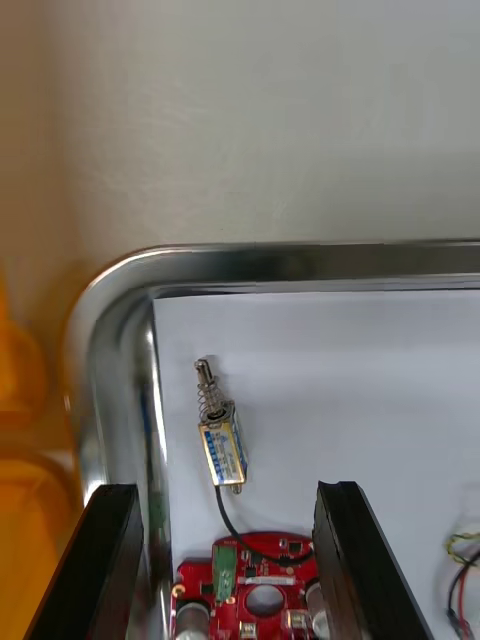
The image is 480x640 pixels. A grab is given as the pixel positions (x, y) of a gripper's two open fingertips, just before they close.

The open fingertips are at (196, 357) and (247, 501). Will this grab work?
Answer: Yes

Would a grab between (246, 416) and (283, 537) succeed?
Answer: No

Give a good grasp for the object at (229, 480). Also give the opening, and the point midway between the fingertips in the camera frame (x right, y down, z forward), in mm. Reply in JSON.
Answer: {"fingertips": [[175, 429], [263, 415]], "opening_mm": 37, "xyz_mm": [-5, 47, 165]}

